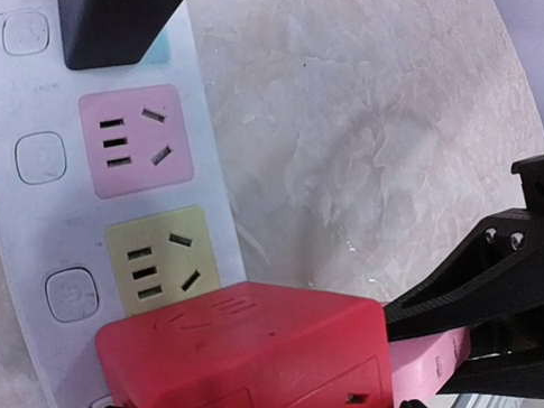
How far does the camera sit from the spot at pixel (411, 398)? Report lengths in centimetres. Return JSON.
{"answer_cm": 10.1}

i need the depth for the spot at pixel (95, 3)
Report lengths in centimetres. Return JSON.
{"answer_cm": 7.9}

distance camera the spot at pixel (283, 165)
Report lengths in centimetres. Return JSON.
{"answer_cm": 19.1}

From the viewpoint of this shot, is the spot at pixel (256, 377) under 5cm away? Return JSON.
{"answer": false}

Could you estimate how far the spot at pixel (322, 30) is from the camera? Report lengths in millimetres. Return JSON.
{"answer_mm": 218}

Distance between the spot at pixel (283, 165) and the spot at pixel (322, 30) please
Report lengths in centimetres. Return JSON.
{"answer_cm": 9.1}

